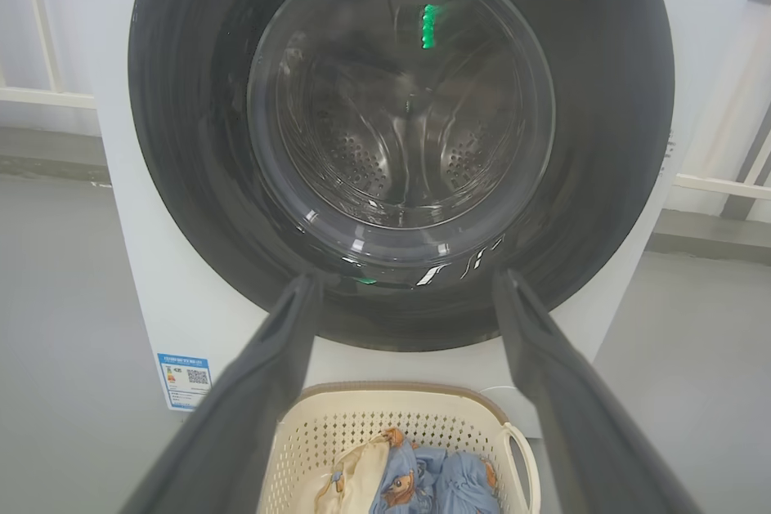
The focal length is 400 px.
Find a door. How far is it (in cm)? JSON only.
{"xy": [607, 130], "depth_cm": 36.6}
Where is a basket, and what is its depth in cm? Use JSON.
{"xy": [401, 419], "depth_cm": 55.6}
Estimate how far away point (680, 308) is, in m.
1.079
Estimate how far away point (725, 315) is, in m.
1.072
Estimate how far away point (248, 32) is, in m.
0.351
